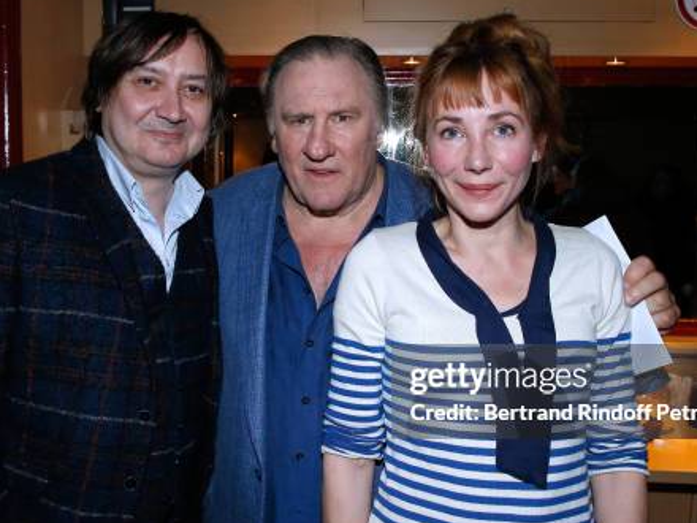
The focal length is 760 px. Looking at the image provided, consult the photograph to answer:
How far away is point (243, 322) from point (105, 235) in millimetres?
375

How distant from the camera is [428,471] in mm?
1201

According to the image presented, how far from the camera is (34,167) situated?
4.72 feet

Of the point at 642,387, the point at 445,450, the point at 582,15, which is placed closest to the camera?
the point at 445,450

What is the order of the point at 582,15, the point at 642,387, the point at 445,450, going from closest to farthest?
the point at 445,450 < the point at 642,387 < the point at 582,15

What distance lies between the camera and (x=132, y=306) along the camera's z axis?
1426mm

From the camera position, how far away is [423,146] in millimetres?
1403

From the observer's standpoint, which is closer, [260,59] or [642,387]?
[642,387]

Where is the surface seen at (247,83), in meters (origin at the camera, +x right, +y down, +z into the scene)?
(-0.57, -1.01, 4.33)

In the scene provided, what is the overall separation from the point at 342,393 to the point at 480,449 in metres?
0.24

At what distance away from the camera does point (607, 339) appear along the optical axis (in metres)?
1.30

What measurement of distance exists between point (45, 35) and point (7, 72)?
0.65 m

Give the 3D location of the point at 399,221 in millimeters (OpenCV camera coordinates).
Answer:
(118, -92, 1766)

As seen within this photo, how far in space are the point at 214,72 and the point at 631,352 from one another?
104 cm

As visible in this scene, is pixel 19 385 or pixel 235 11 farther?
pixel 235 11

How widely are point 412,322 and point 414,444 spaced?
196 millimetres

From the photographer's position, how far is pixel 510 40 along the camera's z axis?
4.31ft

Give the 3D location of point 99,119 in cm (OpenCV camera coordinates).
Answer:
(-56, -32, 168)

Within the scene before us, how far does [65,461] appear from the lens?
55.1 inches

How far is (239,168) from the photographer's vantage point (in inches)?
168

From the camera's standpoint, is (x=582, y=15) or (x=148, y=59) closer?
(x=148, y=59)

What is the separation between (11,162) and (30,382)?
6.68 feet

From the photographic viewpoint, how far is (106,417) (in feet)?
4.61
